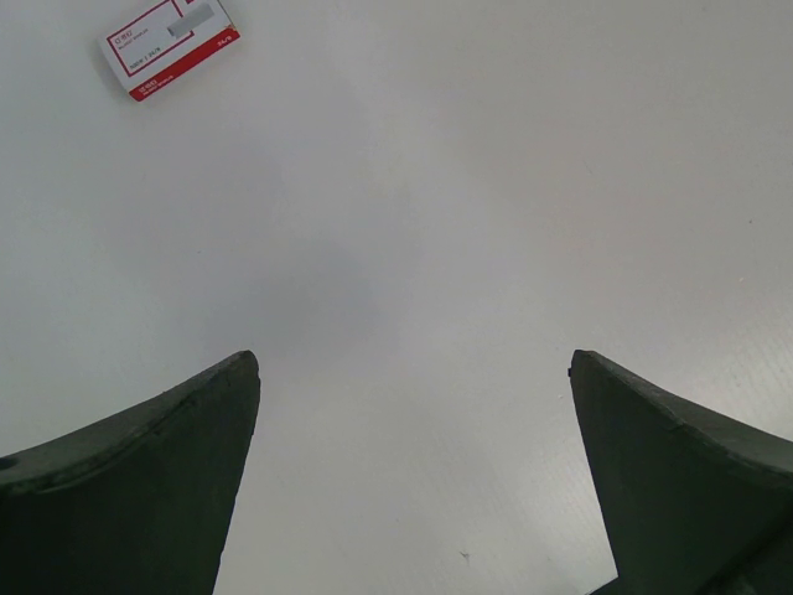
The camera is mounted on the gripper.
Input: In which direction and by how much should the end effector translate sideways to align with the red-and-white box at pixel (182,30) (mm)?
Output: 126 to the left
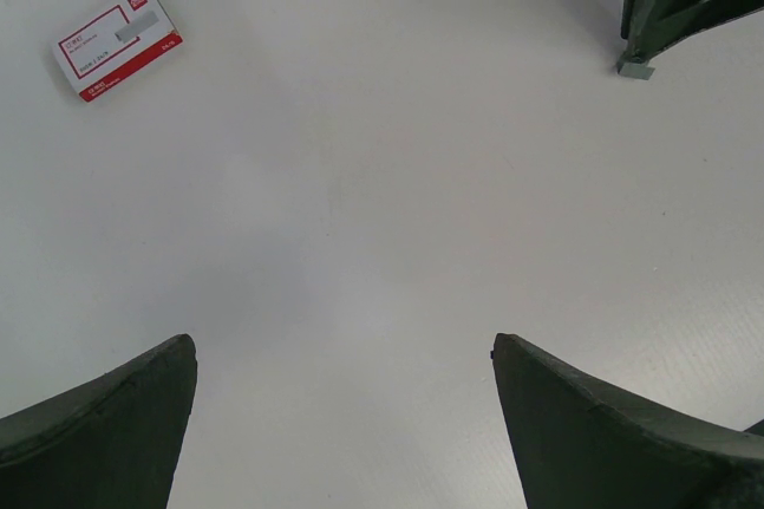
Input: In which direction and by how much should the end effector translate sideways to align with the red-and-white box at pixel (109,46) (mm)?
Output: 137 to the left
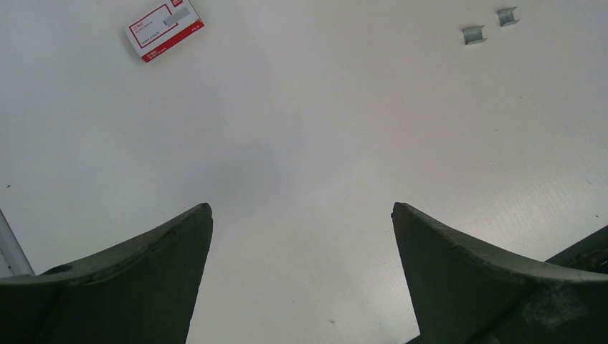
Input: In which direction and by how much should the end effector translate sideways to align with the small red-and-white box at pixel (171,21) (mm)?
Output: 126 to the left
